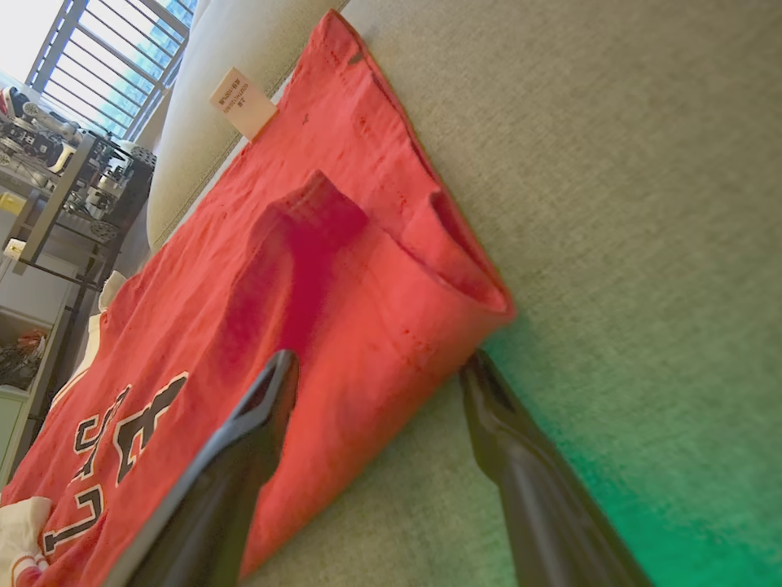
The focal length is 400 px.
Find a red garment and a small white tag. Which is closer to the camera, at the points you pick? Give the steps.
Red garment: pixel (322, 263), depth: about 13.0 cm
Small white tag: pixel (238, 99), depth: about 23.1 cm
Comparison: 13.0 < 23.1
Answer: red garment
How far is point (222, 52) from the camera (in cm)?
67.3
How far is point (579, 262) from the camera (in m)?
0.097
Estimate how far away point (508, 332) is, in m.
0.103
